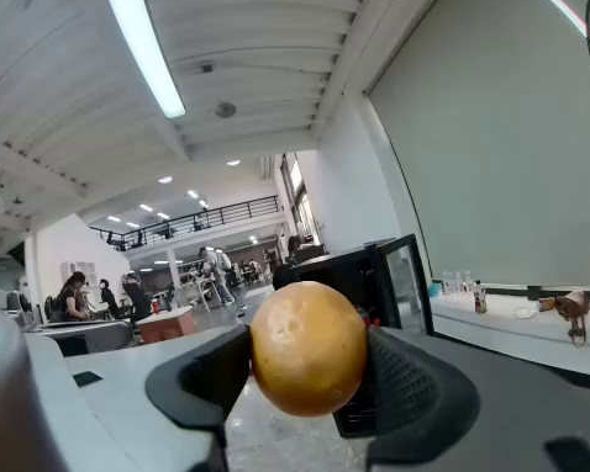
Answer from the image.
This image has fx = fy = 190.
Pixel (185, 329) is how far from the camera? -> approx. 215 centimetres
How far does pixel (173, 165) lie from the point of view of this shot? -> approx. 257 centimetres
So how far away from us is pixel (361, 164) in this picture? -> approx. 209 centimetres
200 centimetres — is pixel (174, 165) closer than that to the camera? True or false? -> false
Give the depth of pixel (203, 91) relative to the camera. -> approx. 173 centimetres
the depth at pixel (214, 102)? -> approx. 195 centimetres
